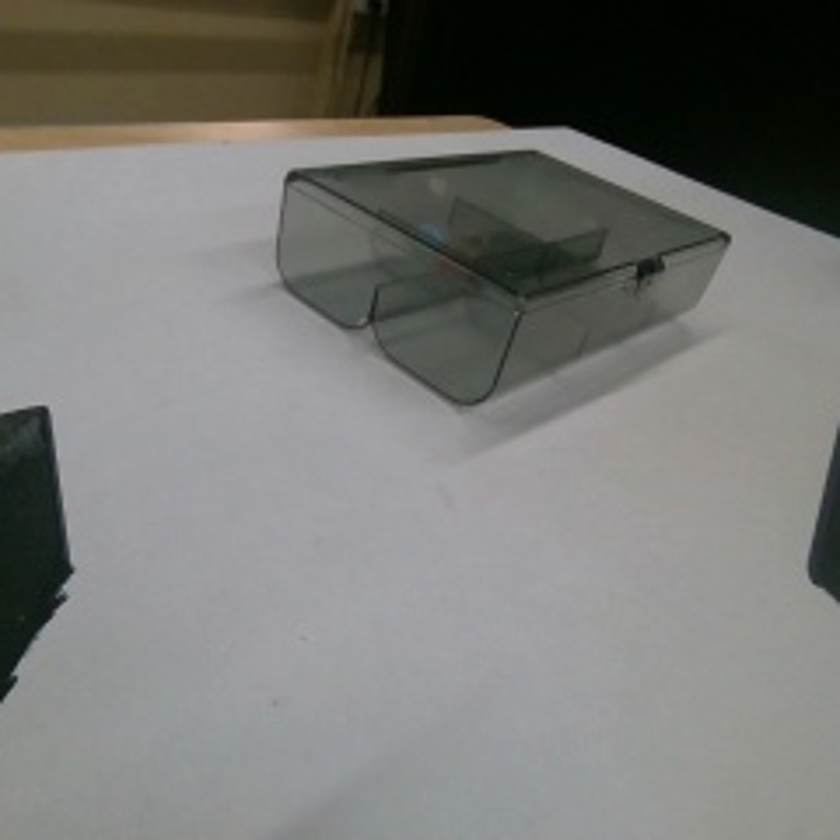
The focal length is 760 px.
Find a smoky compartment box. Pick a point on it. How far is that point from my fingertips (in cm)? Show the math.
Where the fingertips would meet: pixel (424, 433), depth ≈ 11.2 cm
Smoky compartment box: pixel (512, 274), depth ≈ 26.2 cm
Ahead = object depth − fingertip depth = 26.2 − 11.2 = 15.0 cm
Right of the fingertips ≈ 4.4 cm
Down from the fingertips ≈ -5.2 cm
Total distance = √(ahead² + right² + down²) = √(15.0² + 4.4² + (-5.2)²) = 16.5 cm
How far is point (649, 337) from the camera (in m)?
0.370
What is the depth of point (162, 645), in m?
0.173
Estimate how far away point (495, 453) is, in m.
0.262
